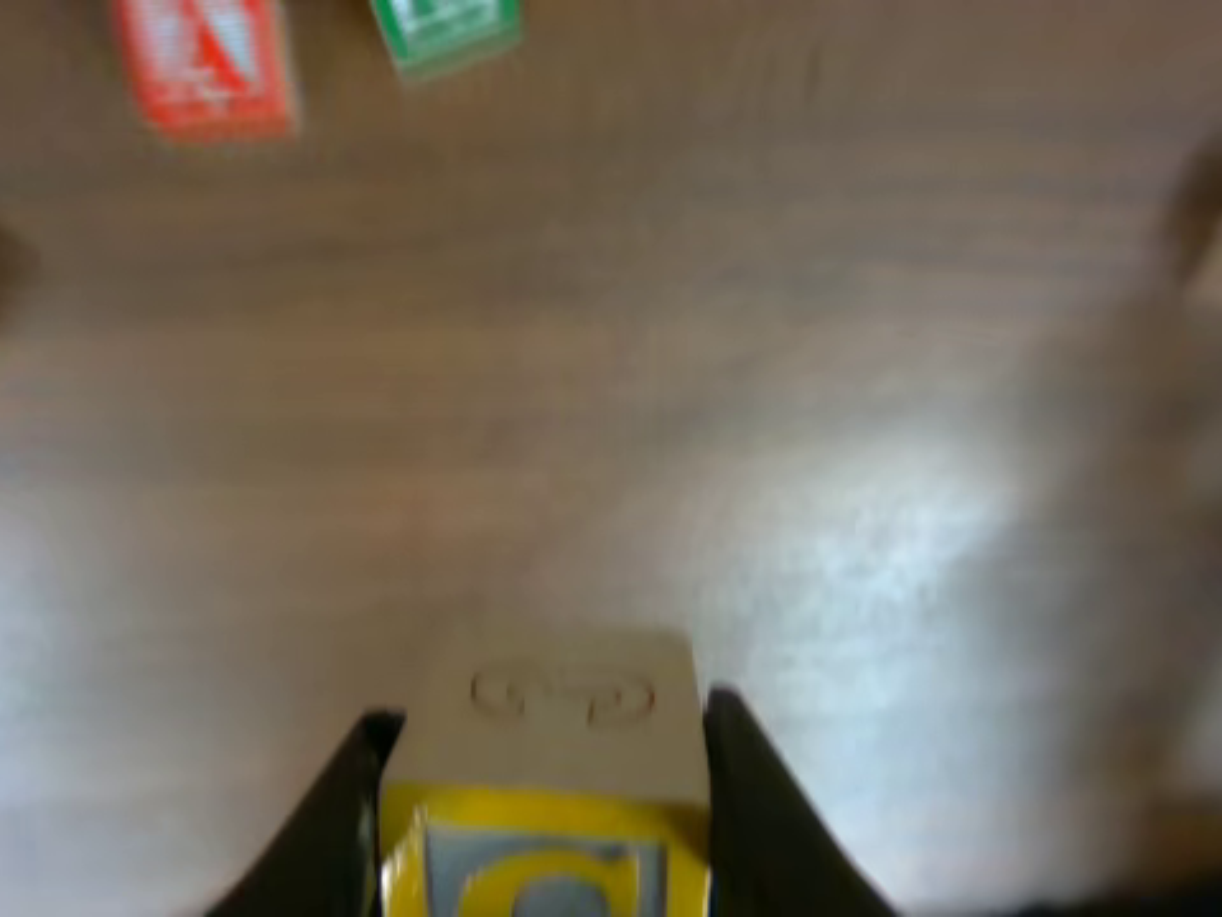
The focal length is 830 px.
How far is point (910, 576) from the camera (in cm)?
31.3
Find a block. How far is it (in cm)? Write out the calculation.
Pixel: (543, 816)
Edge pixels: (385, 771), (706, 771)
Size in the image = 706 - 385 = 321 px
True size ≈ 3.0 cm
Distance = focal length · true size / size in the image = 830 · 3.0 / 321 = 7.8 cm
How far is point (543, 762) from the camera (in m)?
0.076
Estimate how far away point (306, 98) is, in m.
0.217
